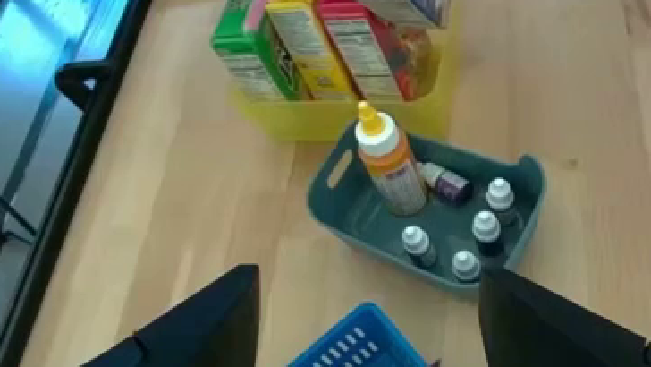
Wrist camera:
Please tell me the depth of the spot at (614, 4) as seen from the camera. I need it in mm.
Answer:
about 493 millimeters
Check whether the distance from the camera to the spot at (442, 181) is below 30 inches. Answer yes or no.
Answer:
yes
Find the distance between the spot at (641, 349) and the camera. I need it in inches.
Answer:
about 2.8 inches
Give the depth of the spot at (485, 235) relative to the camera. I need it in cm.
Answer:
about 38.9 centimeters
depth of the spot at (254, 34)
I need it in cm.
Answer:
about 44.6 centimeters
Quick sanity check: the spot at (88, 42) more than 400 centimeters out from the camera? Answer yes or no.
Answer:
no
